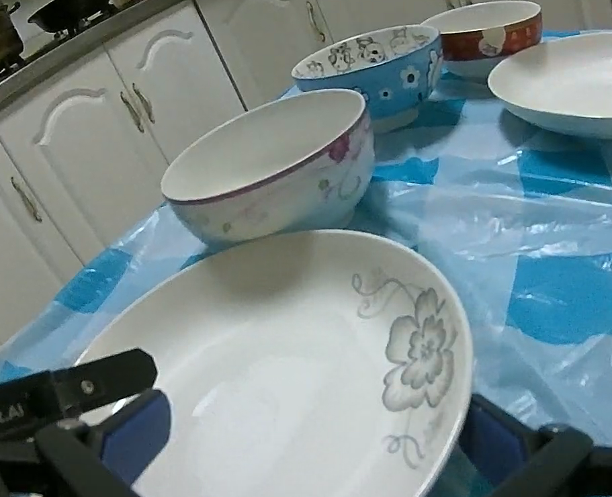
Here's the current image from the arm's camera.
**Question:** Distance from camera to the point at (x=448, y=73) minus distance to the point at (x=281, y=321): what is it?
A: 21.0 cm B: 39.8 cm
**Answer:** A: 21.0 cm

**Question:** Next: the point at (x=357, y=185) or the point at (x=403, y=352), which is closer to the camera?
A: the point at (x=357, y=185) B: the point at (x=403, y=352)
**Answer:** B: the point at (x=403, y=352)

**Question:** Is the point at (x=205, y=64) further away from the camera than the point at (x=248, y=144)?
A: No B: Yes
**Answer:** B: Yes

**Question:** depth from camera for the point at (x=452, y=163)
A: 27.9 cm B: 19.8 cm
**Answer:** A: 27.9 cm

